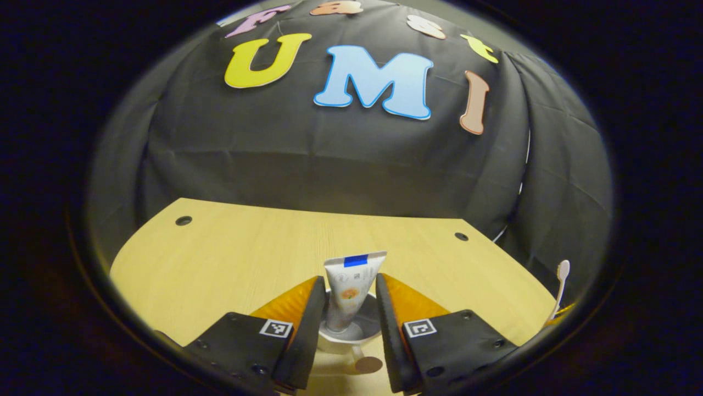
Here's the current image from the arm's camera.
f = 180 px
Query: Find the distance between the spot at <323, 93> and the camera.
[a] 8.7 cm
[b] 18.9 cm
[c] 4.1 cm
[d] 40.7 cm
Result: d
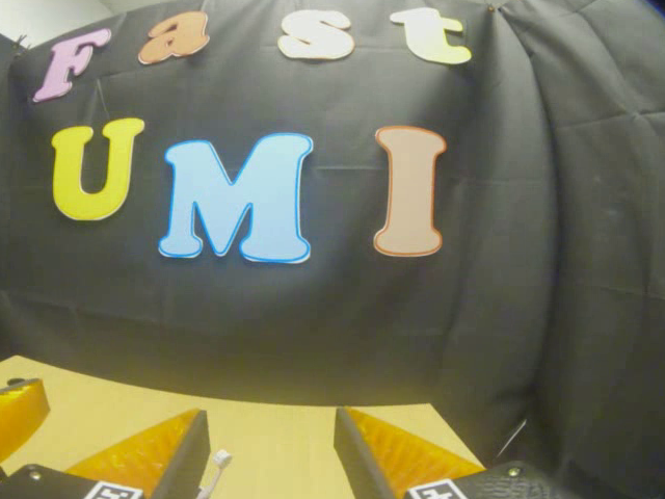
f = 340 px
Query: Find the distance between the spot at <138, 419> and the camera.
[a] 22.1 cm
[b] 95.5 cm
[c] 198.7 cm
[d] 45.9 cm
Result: d
